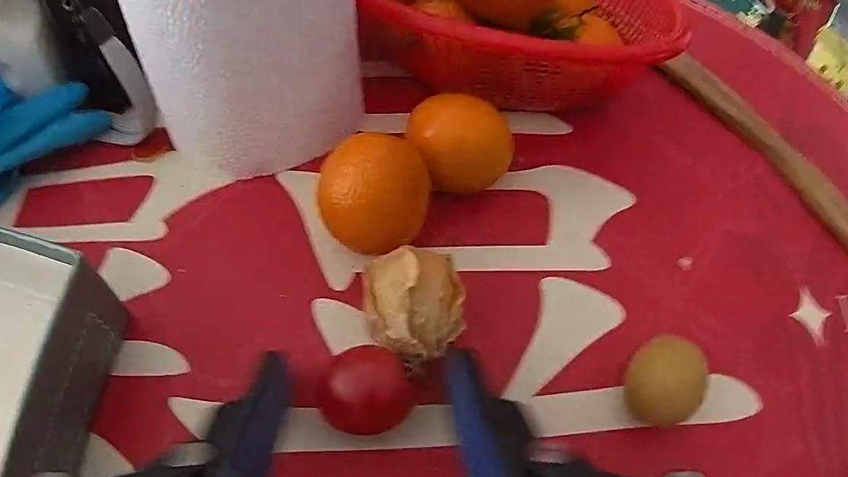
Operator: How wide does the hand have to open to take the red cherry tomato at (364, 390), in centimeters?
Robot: 2.4 centimeters
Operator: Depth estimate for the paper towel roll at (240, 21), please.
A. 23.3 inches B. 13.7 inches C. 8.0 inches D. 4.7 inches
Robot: D
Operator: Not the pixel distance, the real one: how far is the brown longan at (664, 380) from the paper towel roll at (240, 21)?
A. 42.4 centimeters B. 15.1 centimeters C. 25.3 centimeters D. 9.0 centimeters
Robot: B
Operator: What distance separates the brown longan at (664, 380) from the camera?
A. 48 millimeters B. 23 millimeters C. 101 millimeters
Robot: C
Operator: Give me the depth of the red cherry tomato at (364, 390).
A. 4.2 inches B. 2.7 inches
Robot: A
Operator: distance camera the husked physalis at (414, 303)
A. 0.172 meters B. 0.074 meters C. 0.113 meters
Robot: C
